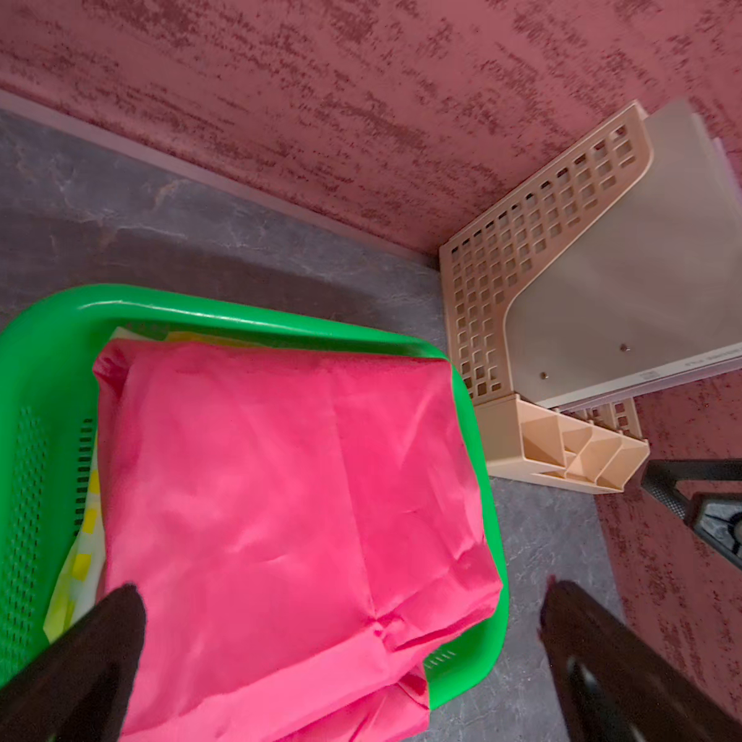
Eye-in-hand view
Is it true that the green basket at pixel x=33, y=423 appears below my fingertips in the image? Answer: No.
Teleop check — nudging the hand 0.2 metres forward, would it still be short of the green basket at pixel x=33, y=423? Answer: No.
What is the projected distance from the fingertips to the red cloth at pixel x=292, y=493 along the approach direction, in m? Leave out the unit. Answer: 0.137
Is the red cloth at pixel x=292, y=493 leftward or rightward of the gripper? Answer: left
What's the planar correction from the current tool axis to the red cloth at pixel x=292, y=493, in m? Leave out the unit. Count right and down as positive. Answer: -0.032, 0.094
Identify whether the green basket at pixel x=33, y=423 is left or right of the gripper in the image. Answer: left
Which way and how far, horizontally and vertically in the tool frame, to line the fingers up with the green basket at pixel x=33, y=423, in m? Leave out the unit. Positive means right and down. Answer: -0.180, 0.048
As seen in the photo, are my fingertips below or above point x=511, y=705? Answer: Above.
